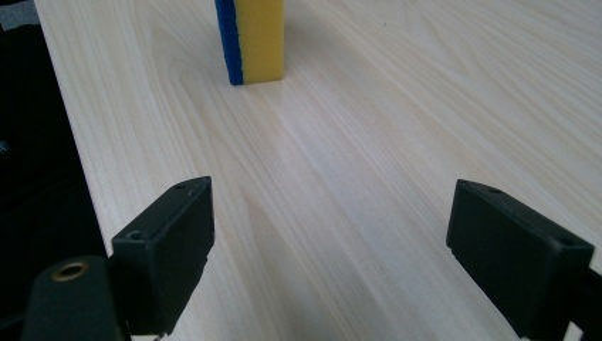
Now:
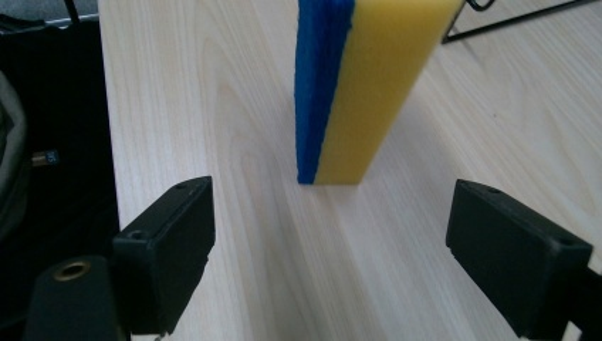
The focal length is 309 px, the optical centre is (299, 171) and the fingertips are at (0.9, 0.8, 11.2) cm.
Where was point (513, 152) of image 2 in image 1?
[402, 45]
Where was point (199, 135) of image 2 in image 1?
[139, 64]
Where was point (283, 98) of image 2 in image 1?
[210, 31]
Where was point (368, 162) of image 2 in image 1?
[283, 60]
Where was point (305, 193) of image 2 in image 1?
[239, 92]
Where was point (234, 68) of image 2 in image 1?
[165, 16]
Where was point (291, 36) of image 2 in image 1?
out of view
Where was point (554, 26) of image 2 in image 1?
out of view
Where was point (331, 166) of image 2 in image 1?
[254, 68]
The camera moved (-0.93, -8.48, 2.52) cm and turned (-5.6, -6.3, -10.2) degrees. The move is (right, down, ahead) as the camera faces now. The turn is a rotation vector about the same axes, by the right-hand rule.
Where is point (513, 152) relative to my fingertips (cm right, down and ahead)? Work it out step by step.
Same point in image 1: (402, 45)
Lens distortion: small
Corrected for the turn = (402, 45) rotated by (5.6, 6.3, 10.2) degrees = (473, 27)
Disparity in y = 27 - 152 = -125 px
Pixels from centre = 27 - 171 = -144 px
Depth = (focal length * move down - pixels from centre * move ahead) / disparity = (309 * (-8.48) - (-144) * 2.52) / (-125) = (-2620.32 - (-362.88)) / (-125) = -2257.44 / (-125) = 18.1 cm
Right of the camera = (x - centre x) * depth / focal length = (513 - 299) * 18.1 / 309 = 12.5 cm
Down from the camera = (y - centre y) * depth / focal length = (152 - 171) * 18.1 / 309 = -1.1 cm
From the fingertips = (right, down, depth) - fingertips = (12.5, -1.1, 18.1) - (0.9, 0.8, 11.2) = (11.6, -1.9, 6.9) cm
Between the fingers? no
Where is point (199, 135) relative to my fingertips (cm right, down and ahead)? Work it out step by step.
Same point in image 1: (139, 64)
Lens distortion: small
Corrected for the turn = (139, 64) rotated by (5.6, 6.3, 10.2) degrees = (198, 11)
Disparity in y = 11 - 135 = -124 px
Pixels from centre = 11 - 171 = -160 px
Depth = (focal length * move down - pixels from centre * move ahead) / disparity = (309 * (-8.48) - (-160) * 2.52) / (-124) = (-2620.32 - (-403.2)) / (-124) = -2217.12 / (-124) = 17.9 cm
Right of the camera = (x - centre x) * depth / focal length = (199 - 299) * 17.9 / 309 = -5.8 cm
Down from the camera = (y - centre y) * depth / focal length = (135 - 171) * 17.9 / 309 = -2.1 cm
From the fingertips = (right, down, depth) - fingertips = (-5.8, -2.1, 17.9) - (0.9, 0.8, 11.2) = (-6.7, -2.9, 6.7) cm
Between the fingers? no
